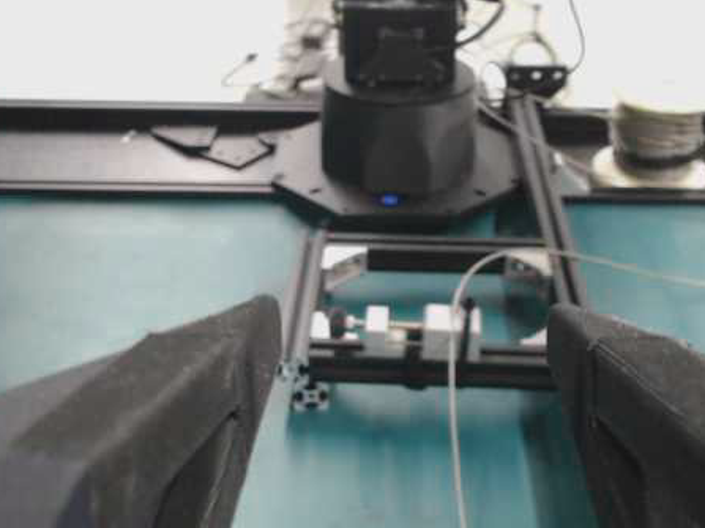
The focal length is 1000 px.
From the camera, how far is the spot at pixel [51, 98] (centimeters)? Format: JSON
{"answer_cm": 99.9}
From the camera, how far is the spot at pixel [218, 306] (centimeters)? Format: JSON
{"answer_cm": 67.6}
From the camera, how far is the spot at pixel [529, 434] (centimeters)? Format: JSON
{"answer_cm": 56.6}
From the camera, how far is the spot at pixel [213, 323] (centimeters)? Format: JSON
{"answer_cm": 14.5}
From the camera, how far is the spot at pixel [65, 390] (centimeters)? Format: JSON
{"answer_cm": 11.1}
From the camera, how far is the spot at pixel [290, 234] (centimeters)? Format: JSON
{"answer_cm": 76.0}
